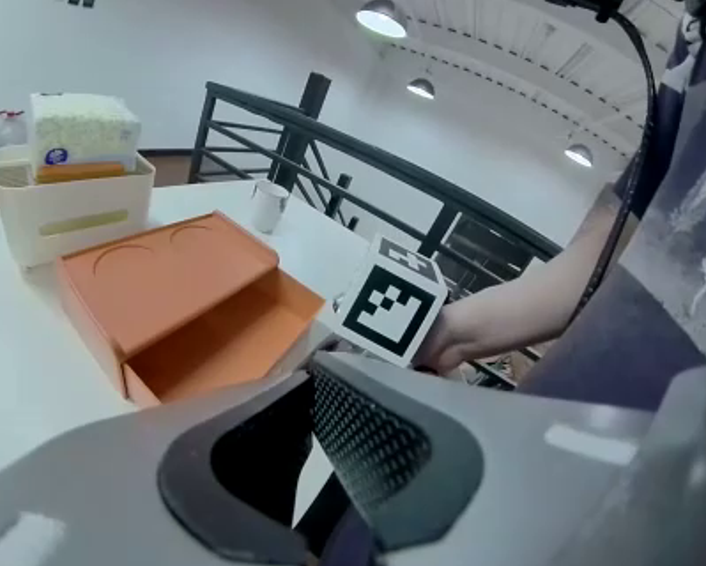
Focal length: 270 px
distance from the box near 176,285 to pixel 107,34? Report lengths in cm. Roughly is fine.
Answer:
230 centimetres
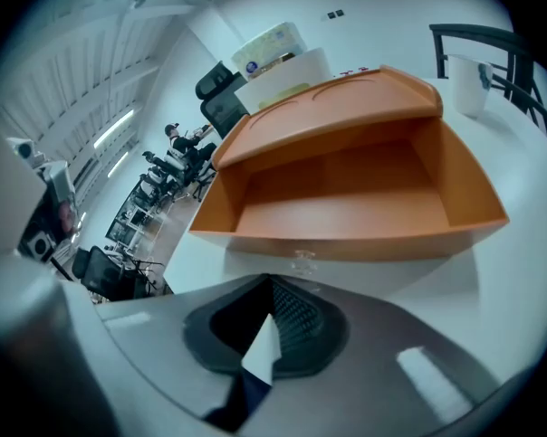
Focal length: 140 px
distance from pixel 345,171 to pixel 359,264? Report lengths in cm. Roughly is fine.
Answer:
9 centimetres
